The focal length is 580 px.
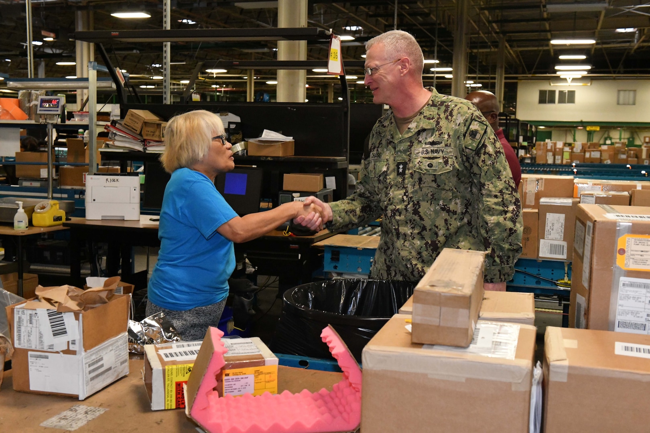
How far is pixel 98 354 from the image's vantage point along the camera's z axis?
4.89ft

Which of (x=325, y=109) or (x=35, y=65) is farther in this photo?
(x=35, y=65)

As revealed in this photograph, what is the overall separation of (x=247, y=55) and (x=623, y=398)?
19.0 m

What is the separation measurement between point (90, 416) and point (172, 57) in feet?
60.7

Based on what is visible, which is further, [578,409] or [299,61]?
[299,61]

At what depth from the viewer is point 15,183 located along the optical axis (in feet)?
25.0

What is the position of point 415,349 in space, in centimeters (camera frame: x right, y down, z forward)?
(15, 23, 99)

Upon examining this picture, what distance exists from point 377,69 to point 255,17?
41.4 ft

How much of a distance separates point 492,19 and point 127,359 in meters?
14.4

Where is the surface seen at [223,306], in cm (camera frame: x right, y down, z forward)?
(-41, 37, 235)

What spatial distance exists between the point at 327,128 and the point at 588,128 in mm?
19757

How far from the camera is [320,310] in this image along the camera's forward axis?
75.2 inches

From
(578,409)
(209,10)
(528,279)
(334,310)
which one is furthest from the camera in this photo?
(209,10)

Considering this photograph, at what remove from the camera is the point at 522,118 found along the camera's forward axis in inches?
874

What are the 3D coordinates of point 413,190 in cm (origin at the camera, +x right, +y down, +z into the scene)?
(32, -9, 208)

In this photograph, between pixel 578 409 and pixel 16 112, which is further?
pixel 16 112

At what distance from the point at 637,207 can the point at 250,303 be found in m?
2.68

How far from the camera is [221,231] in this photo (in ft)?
6.66

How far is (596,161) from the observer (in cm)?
1377

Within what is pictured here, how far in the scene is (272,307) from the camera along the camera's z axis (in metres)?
5.38

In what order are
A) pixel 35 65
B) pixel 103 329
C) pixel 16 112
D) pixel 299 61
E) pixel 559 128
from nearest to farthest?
1. pixel 103 329
2. pixel 299 61
3. pixel 16 112
4. pixel 35 65
5. pixel 559 128

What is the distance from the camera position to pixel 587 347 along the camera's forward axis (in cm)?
102

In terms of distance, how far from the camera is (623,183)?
3969 millimetres
